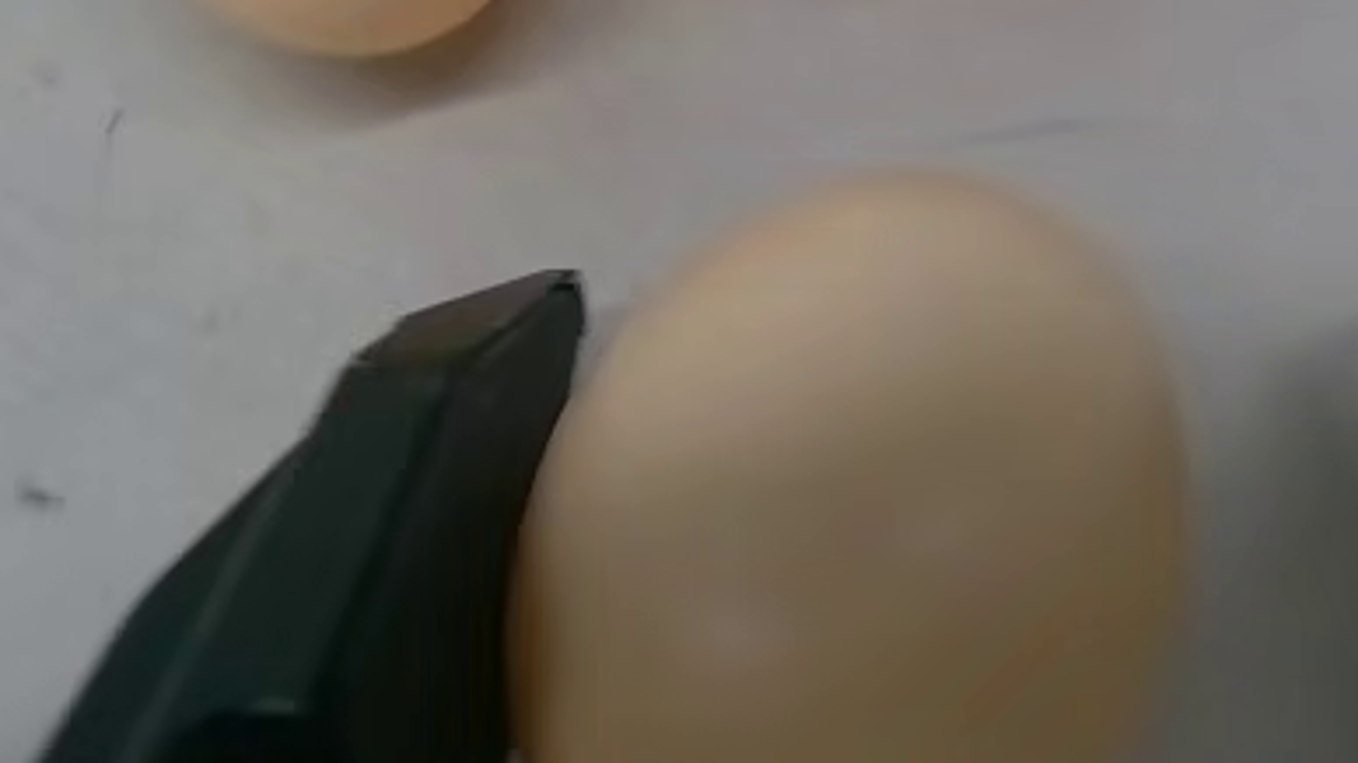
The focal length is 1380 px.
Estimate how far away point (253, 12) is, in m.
0.105
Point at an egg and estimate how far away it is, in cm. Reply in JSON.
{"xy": [848, 579], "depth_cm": 7.1}
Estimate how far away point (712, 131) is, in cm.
11.3
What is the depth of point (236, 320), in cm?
10.5
